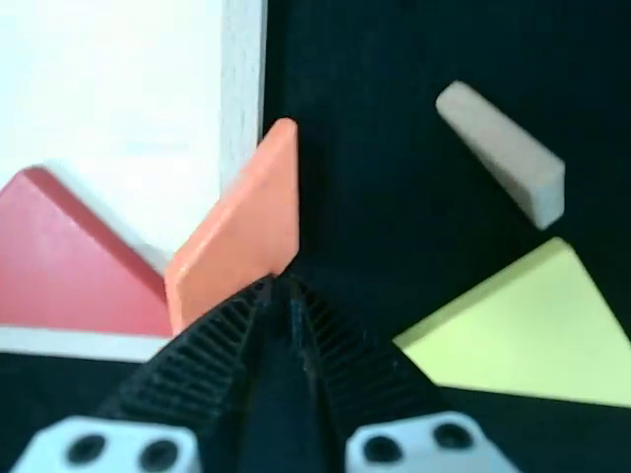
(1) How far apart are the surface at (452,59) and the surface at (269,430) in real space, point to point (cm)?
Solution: ~13.6 cm
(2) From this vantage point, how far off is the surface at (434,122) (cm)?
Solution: ~12.2 cm
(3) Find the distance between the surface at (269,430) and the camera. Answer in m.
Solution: ~0.163 m
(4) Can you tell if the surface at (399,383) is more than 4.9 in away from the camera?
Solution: no
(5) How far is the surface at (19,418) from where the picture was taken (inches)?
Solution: ~6.4 in
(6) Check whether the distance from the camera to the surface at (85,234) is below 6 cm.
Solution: no
